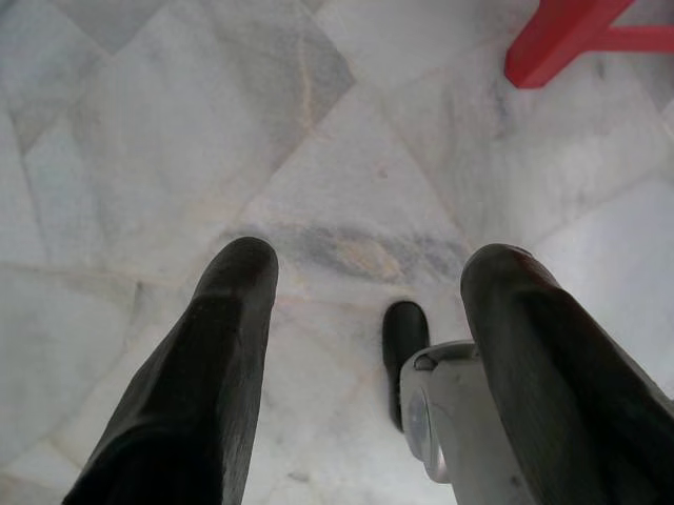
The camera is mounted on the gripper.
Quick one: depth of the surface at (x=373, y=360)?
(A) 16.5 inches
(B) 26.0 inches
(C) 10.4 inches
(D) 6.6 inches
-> (B) 26.0 inches
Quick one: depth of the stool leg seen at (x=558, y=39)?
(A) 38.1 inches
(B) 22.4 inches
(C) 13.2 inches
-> (B) 22.4 inches
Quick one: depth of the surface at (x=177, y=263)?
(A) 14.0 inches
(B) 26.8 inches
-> (B) 26.8 inches
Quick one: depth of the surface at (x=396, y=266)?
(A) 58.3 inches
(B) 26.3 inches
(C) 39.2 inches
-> (B) 26.3 inches
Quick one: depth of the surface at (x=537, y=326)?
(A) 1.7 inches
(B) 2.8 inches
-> (B) 2.8 inches
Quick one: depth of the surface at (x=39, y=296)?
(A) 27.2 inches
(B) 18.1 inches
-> (A) 27.2 inches
